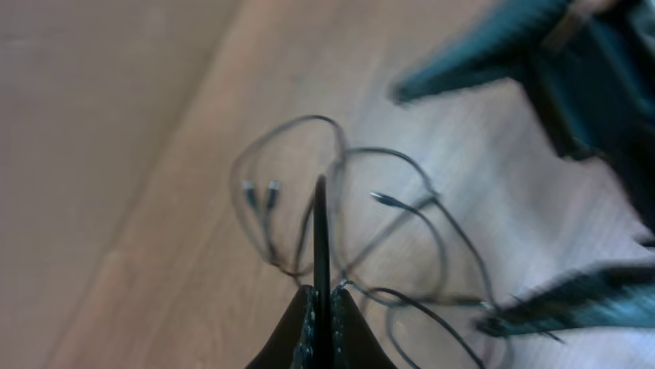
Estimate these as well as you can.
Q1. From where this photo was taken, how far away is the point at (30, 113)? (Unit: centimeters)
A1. about 38.3 cm

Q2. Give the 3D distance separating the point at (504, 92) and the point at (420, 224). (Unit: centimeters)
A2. about 18.6 cm

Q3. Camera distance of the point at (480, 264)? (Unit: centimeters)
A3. about 38.6 cm

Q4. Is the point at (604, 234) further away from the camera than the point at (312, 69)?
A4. nope

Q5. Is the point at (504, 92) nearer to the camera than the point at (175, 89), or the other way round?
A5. the point at (504, 92)

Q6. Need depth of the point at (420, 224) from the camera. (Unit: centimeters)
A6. about 41.2 cm

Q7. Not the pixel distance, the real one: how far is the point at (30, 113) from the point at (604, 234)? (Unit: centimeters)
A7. about 65.5 cm

